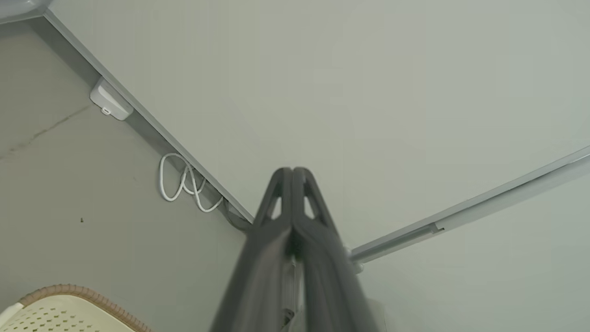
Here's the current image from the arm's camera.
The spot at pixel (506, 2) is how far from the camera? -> approx. 22.8 inches
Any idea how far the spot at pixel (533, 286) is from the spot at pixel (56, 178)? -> approx. 51.7 inches
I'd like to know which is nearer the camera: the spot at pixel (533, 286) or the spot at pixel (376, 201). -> the spot at pixel (376, 201)
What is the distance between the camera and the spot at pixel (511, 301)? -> approx. 40.7 inches
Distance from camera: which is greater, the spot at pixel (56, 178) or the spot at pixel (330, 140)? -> the spot at pixel (330, 140)
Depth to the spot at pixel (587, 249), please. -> approx. 35.0 inches
